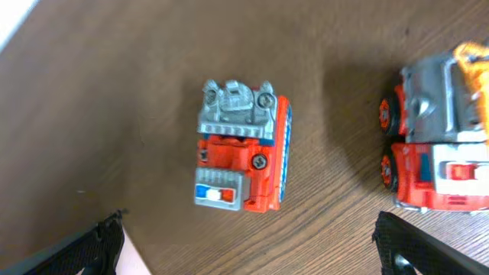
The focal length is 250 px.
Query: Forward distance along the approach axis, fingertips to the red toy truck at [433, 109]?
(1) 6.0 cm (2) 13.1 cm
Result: 1
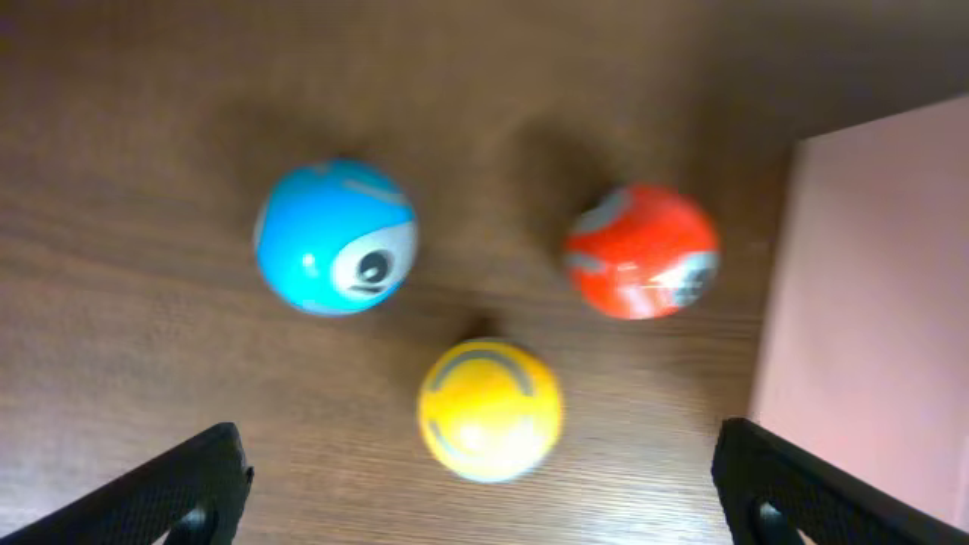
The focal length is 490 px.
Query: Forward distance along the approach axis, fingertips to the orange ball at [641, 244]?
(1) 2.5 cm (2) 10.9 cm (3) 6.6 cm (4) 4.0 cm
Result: 2
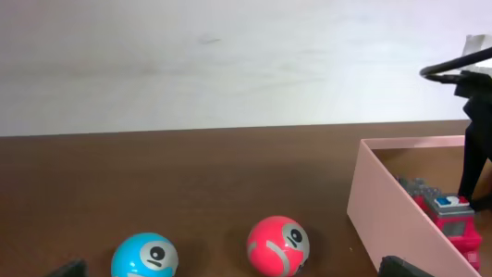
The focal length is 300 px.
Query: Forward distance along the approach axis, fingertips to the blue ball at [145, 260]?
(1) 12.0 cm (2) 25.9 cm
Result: 1
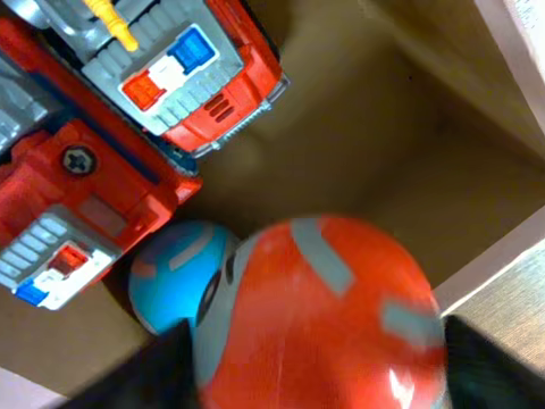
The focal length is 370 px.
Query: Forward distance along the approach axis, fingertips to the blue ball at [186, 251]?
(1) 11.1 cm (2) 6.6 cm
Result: 2
